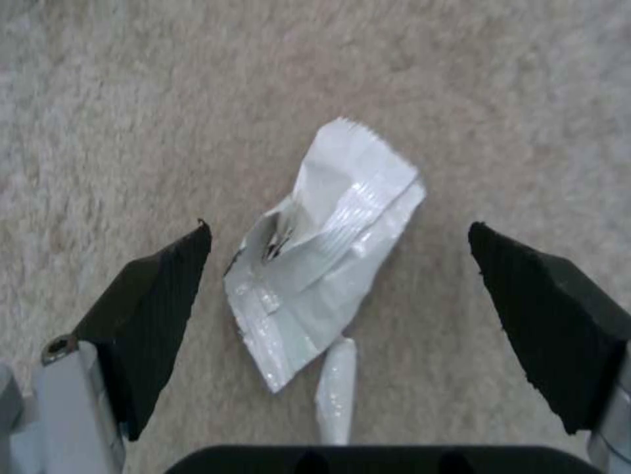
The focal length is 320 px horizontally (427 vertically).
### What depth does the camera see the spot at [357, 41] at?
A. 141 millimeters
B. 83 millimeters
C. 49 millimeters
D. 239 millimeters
A

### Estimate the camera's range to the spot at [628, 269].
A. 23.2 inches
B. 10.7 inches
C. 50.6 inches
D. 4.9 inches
D

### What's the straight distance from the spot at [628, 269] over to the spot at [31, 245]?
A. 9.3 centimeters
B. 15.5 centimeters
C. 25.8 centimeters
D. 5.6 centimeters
C

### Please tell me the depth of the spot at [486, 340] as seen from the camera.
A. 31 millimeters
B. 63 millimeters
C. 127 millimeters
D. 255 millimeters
C

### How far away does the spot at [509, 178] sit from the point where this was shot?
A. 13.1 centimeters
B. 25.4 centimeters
A

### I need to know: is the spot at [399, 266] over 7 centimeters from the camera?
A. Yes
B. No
A

